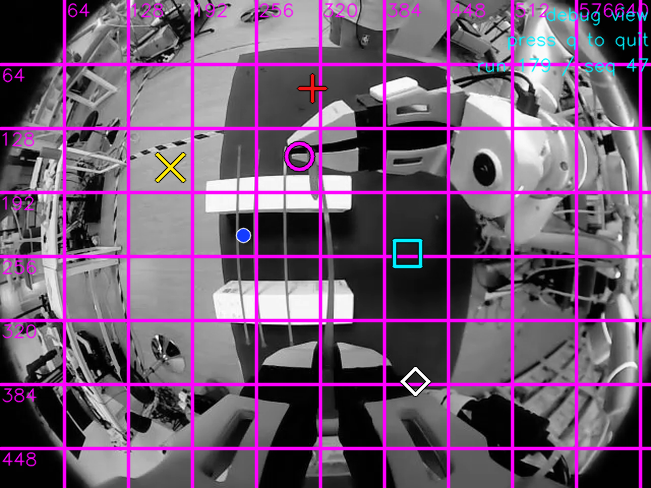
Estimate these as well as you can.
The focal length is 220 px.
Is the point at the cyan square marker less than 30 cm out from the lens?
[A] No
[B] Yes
A
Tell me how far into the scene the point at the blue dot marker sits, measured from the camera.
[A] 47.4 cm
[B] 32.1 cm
A
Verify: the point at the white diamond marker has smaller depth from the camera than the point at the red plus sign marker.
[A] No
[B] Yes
A
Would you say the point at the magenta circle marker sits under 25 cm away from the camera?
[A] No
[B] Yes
B
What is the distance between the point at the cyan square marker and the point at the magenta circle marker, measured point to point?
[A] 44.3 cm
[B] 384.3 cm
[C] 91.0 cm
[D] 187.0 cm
A
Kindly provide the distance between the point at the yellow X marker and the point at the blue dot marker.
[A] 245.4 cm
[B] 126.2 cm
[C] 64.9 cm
B
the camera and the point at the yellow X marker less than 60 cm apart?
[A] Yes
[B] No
B
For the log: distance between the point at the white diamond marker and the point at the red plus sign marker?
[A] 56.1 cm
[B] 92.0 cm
B
